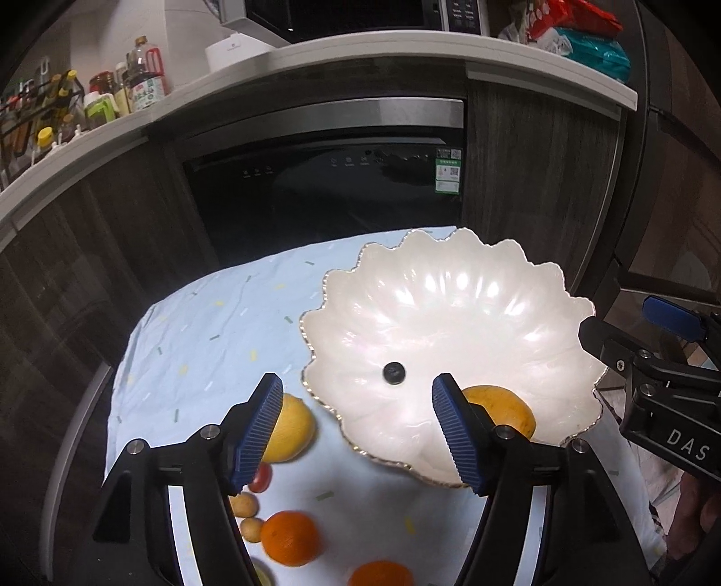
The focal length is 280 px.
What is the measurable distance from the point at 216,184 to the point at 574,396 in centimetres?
69.0

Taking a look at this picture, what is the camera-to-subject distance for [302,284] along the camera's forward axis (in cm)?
37.3

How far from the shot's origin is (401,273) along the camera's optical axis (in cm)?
31.9

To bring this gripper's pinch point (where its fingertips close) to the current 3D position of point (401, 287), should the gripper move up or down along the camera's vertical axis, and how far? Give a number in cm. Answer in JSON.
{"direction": "up", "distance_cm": 5.6}

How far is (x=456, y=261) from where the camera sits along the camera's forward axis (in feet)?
1.041

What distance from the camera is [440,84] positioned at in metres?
0.313

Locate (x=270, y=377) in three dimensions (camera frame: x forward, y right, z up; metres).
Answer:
(0.108, -0.036, -0.030)

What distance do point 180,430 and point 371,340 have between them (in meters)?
0.231

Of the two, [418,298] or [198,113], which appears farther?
[198,113]

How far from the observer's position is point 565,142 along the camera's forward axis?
0.313m

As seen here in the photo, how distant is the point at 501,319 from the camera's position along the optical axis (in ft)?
0.932

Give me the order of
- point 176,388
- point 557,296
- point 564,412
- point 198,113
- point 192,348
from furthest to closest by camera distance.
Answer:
point 198,113 → point 192,348 → point 176,388 → point 557,296 → point 564,412

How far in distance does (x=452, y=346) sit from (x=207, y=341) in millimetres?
294

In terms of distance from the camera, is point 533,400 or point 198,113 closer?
point 533,400

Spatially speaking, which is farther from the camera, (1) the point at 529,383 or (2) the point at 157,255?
(2) the point at 157,255

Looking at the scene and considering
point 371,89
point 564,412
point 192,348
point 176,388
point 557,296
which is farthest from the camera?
point 371,89

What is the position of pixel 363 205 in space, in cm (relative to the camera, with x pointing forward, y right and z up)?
(50.5, 1.2, 19.2)

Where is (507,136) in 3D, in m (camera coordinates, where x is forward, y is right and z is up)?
(0.346, 0.250, 0.283)

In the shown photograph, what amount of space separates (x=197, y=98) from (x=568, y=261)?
82.8 cm

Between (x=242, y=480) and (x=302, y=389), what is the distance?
0.201 metres

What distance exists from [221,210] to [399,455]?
61.2 cm

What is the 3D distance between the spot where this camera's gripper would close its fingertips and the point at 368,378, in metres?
0.128

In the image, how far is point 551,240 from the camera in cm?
45.7

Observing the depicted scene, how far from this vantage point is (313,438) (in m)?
0.225

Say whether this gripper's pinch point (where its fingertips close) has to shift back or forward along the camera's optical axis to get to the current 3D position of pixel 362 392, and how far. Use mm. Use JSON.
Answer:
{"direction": "forward", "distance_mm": 108}

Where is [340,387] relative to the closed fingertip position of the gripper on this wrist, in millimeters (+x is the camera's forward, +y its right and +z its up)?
(93, -13, -33)

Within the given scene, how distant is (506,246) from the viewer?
29.0cm
